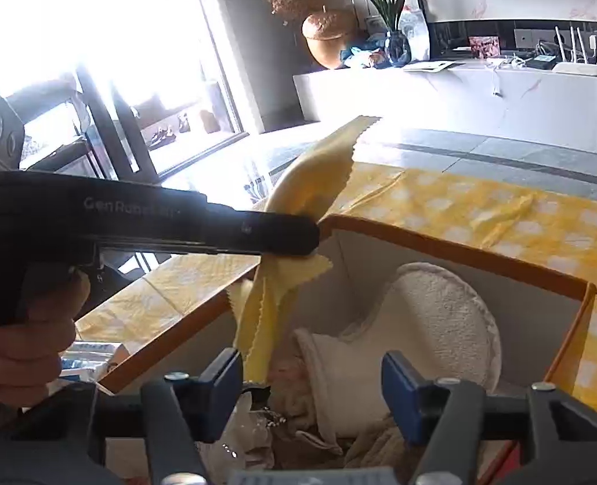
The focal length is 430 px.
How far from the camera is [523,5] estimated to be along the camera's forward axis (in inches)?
55.16

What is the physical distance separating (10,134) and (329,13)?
2177 millimetres

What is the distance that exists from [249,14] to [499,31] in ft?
4.533

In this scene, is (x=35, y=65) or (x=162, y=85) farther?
(x=162, y=85)

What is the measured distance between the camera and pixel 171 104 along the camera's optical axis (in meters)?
3.316

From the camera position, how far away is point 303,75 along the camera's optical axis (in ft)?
7.522

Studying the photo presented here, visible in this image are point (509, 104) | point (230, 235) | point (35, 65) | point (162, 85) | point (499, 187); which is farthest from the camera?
point (162, 85)

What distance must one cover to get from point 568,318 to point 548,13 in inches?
67.07

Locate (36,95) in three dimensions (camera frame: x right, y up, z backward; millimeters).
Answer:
(-1135, 642, -1562)

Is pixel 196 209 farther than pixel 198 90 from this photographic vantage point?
No

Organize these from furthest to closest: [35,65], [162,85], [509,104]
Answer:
[162,85], [35,65], [509,104]

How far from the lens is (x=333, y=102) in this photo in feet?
7.261

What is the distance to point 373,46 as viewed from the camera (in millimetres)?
1987

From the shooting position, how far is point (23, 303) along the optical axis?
154 millimetres

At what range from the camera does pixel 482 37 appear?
1.635 m

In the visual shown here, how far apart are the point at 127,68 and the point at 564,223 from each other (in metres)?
3.296

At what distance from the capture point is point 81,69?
1892mm

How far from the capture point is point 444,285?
0.260 metres

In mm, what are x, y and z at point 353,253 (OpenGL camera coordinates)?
(40, -8, -321)

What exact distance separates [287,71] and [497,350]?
2493 mm

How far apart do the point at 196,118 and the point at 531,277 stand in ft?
10.022

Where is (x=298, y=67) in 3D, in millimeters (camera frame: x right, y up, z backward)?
(-6, 1042, -2441)

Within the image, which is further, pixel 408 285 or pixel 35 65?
pixel 35 65
